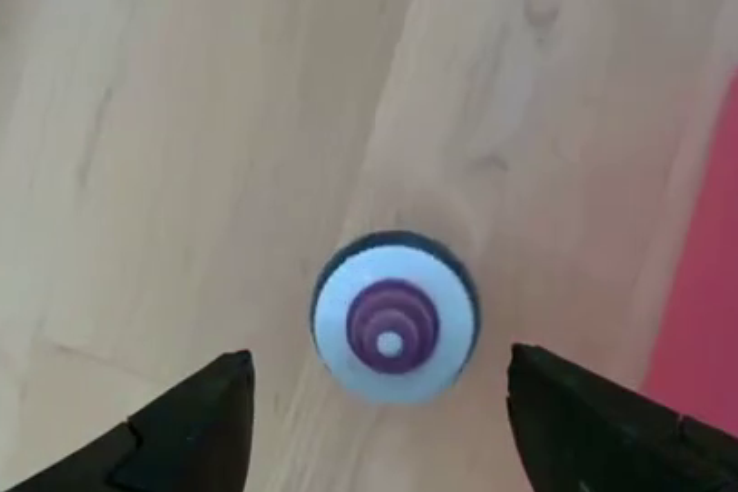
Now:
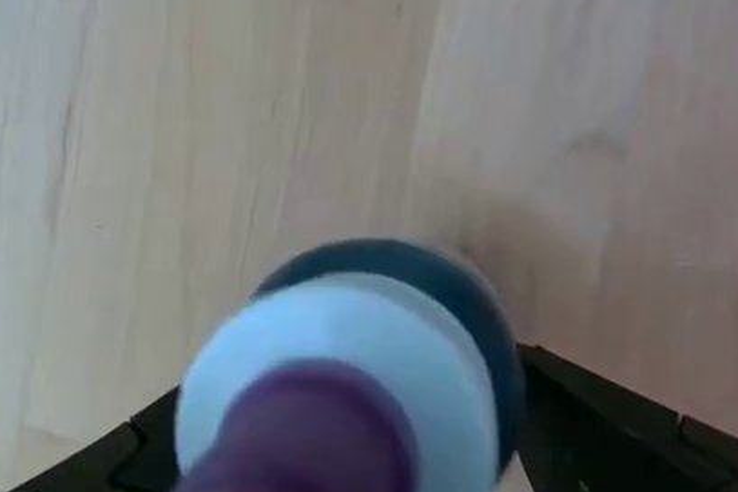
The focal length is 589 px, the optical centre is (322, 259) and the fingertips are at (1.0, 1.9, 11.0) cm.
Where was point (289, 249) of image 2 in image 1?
[272, 220]
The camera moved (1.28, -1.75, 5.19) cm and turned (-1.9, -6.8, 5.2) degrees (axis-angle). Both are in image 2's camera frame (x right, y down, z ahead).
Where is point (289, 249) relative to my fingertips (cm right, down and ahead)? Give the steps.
Match in image 1: (272, 220)
Lens distortion: small
Without the rotation = (272, 220) rotated by (1.9, 6.8, -5.2) degrees = (338, 202)
Parallax in x = 338 - 289 = 49 px
Pixels from centre = 338 - 322 = 16 px
Depth = (focal length · move right - pixels from centre · move ahead) / parallax = (589 · 1.28 - 16 · 5.19) / 49 = (753.92 - 83.04) / 49 = 670.88 / 49 = 13.7 cm
Right of the camera = (x - centre x) · depth / focal length = (289 - 322) · 13.7 / 589 = -0.8 cm
Down from the camera = (y - centre y) · depth / focal length = (249 - 259) · 13.7 / 589 = -0.2 cm
Offset = (right, down, depth) - fingertips = (-0.8, -0.2, 13.7) - (1.0, 1.9, 11.0) = (-1.8, -2.1, 2.7) cm
Would the fingertips close on that exact spot? no
